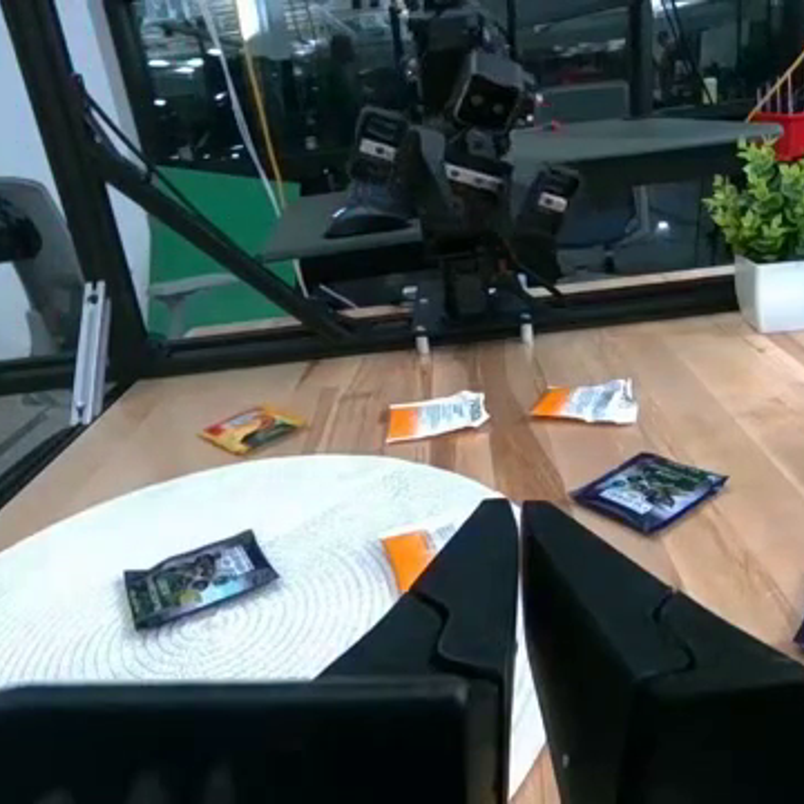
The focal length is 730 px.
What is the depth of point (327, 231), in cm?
106.9
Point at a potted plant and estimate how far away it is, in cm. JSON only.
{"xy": [780, 215], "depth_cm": 62.4}
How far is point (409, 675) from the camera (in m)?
0.058
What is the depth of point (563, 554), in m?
0.084
